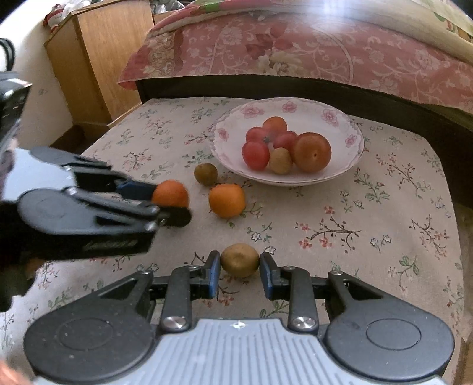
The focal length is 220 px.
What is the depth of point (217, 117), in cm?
34.6
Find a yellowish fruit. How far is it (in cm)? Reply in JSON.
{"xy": [240, 260], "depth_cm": 13.7}
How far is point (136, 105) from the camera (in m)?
0.812
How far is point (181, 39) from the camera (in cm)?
34.5
